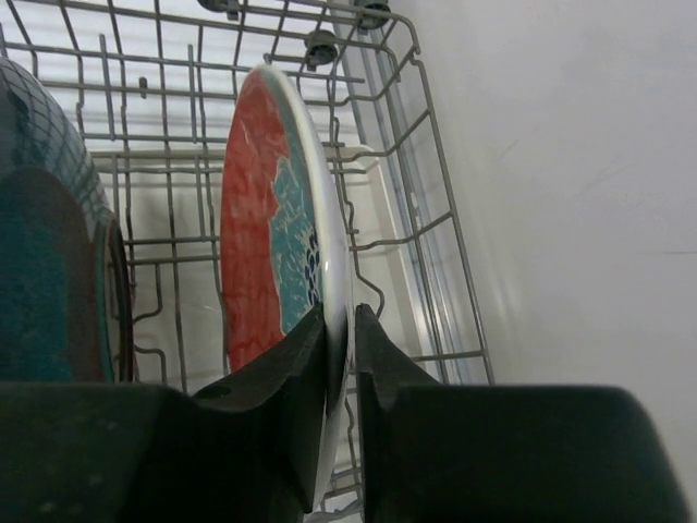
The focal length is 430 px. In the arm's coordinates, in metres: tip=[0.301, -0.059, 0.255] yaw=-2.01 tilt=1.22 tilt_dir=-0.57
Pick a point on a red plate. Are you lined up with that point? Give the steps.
Red plate: at (261, 217)
Going straight down, the gripper lands at: (341, 313)
Offset right in the image ≈ -0.023 m
Offset up in the image ≈ 0.065 m
Image right, in the arm's axes = (cos(yaw), sin(yaw)) = (cos(-2.01), sin(-2.01)) = (-0.425, -0.905)
Image up, in the arm's axes = (-sin(yaw), cos(yaw)) = (0.905, -0.425)
Move = offset right × image right + offset up × image up = -0.023 × (-0.425, -0.905) + 0.065 × (0.905, -0.425) = (0.069, -0.007) m
New position = tip + move = (0.301, -0.059) + (0.069, -0.007) = (0.370, -0.066) m
Distance to move = √(0.069² + (-0.007)²) = 0.069 m
Lined up (within 0.02 m)? 0.069 ≥ 0.02, so no
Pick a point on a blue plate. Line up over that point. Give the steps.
Blue plate: at (44, 251)
Going straight down, the gripper lands at: (341, 313)
Offset right in the image ≈ -0.095 m
Offset up in the image ≈ 0.015 m
Image right, in the arm's axes = (cos(yaw), sin(yaw)) = (cos(-2.01), sin(-2.01)) = (-0.425, -0.905)
Image up, in the arm's axes = (-sin(yaw), cos(yaw)) = (0.905, -0.425)
Move = offset right × image right + offset up × image up = -0.095 × (-0.425, -0.905) + 0.015 × (0.905, -0.425) = (0.054, 0.080) m
New position = tip + move = (0.301, -0.059) + (0.054, 0.080) = (0.355, 0.021) m
Distance to move = √(0.054² + 0.080²) = 0.097 m
Lined up before the move (within 0.02 m)? 0.097 ≥ 0.02, so no
